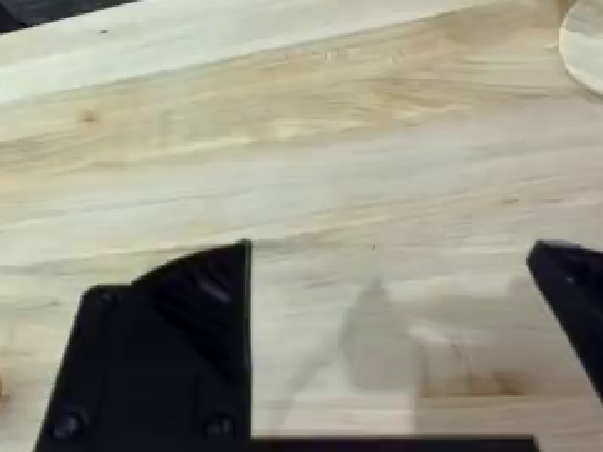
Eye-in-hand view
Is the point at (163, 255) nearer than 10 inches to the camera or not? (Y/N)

N

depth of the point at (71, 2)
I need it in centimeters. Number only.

181.3

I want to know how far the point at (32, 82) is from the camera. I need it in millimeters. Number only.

644

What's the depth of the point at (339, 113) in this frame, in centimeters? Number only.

54.4

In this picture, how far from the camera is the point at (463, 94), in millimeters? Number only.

519

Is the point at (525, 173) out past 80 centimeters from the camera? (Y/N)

N

